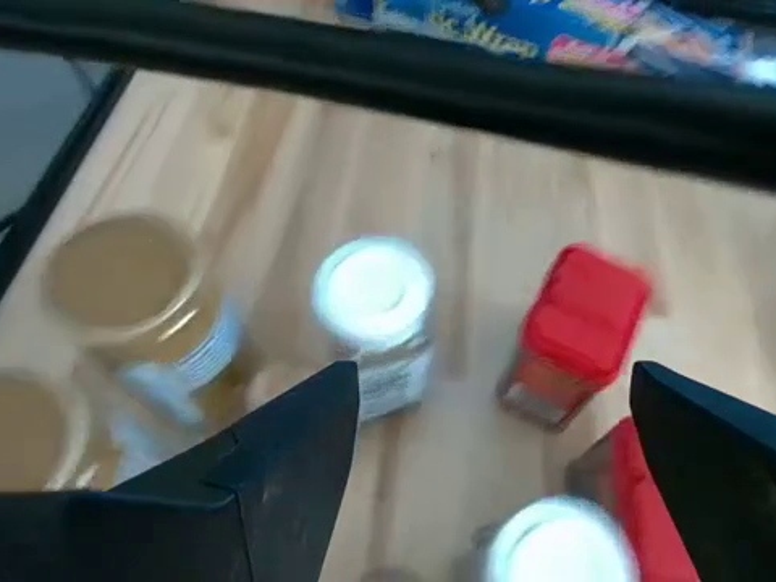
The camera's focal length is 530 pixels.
If the image is rotated 180 degrees, which side of the white-lidded jar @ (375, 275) does the tan lid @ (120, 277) end up on: right or left?
right
If the photo were mistakenly rotated 180 degrees and then flipped top-to-bottom, which side of centre would the tan lid be on, left or right?
right
